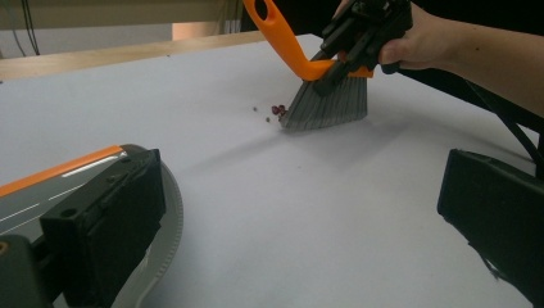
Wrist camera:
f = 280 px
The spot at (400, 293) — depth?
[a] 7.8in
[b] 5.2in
a
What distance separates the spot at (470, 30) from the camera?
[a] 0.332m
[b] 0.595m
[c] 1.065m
a
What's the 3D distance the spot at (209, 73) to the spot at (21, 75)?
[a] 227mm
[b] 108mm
a
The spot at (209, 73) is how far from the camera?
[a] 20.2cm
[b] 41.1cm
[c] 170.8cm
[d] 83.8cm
b
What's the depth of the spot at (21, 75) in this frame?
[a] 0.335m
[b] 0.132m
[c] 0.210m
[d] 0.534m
a
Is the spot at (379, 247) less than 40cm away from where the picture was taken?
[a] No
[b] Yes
b
